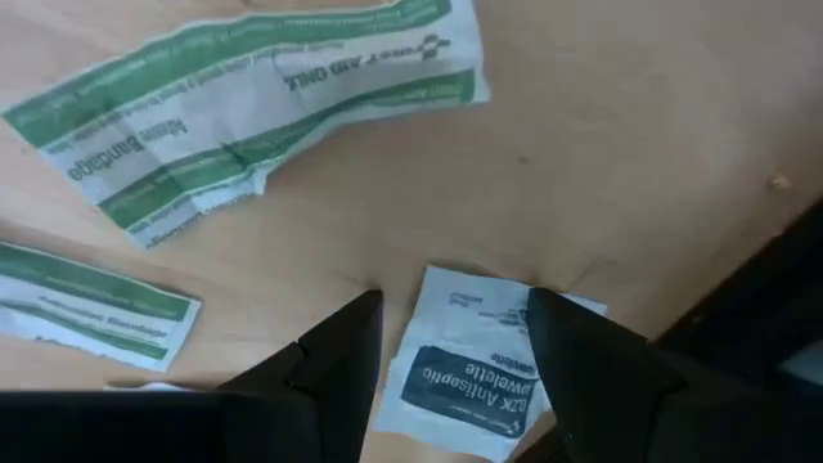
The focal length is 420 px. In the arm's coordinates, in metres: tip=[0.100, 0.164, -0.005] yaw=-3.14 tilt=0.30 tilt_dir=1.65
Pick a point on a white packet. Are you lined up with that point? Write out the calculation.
White packet: at (464, 396)
Where the gripper would land: (452, 292)
Gap right in the image ~ 0.006 m
Gap up in the image ~ -0.042 m
Image right, in the arm's axes = (cos(yaw), sin(yaw)) = (cos(-3.14), sin(-3.14)) = (-1.000, -0.002)
Image up, in the arm's axes = (-sin(yaw), cos(yaw)) = (0.002, -1.000)
Move = gap right * image right + gap up * image up = 0.006 * (-1.000, -0.002) + (-0.042) * (0.002, -1.000) = (-0.006, 0.042) m
New position = tip + move = (0.100, 0.164) + (-0.006, 0.042) = (0.094, 0.206) m
Length of the move = sqrt((-0.006)**2 + 0.042**2) = 0.042 m
Lined up (within 0.02 m)? 0.042 >= 0.02, so no
